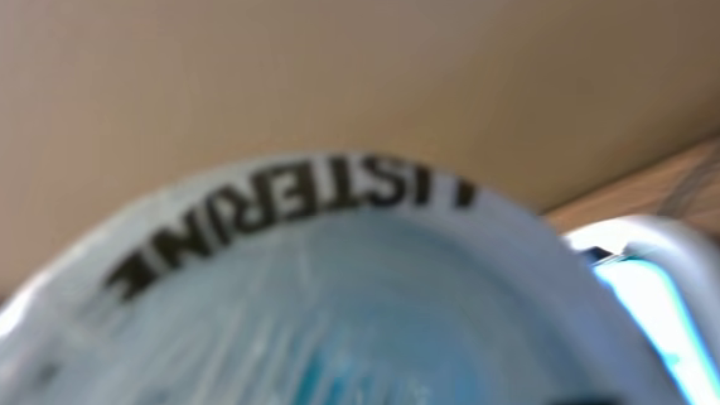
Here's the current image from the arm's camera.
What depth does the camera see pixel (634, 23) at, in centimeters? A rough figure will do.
Pixel (634, 23) sits about 15 cm away.

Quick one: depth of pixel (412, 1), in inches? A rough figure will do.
6 in or so.

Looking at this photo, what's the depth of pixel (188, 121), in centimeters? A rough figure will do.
That's 23 cm.

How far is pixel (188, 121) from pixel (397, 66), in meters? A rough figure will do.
0.12 m or so.

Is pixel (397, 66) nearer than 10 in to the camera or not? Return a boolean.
true

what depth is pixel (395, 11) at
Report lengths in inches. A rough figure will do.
It's 6 in away.

